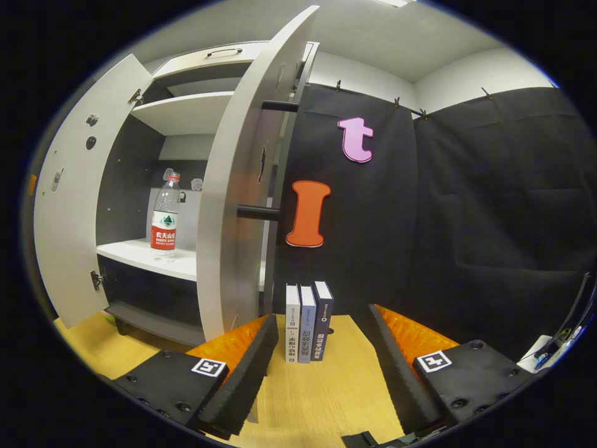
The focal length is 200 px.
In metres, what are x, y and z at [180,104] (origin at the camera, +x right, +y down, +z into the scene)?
(-0.344, -0.381, 0.385)

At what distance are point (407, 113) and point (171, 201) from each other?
4.168ft

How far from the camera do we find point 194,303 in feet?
1.864

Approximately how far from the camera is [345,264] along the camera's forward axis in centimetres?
83.5

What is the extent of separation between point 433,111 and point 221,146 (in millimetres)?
1399

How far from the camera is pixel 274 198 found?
32.6 centimetres

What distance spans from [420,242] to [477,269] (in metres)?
0.341

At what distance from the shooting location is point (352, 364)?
46.5cm

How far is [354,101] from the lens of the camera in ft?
2.838

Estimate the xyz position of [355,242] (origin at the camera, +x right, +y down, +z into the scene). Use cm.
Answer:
(24.9, 9.4, 84.0)

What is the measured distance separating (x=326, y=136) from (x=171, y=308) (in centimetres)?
100.0

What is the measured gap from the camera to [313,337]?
465 mm

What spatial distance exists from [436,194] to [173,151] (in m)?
1.201

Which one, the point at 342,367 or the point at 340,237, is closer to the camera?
the point at 342,367

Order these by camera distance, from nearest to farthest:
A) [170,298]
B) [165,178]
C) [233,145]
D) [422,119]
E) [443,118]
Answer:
[233,145] < [170,298] < [165,178] < [443,118] < [422,119]

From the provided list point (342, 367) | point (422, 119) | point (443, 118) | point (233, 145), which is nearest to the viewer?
point (233, 145)

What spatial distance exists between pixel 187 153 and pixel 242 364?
805 millimetres

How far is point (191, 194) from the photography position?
2.165 feet

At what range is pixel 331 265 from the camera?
828 millimetres

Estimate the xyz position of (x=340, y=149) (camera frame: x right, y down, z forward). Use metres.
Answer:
(0.187, -0.390, 0.841)

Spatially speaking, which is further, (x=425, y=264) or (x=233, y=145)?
(x=425, y=264)

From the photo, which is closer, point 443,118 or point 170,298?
point 170,298

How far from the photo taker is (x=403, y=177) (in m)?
0.863
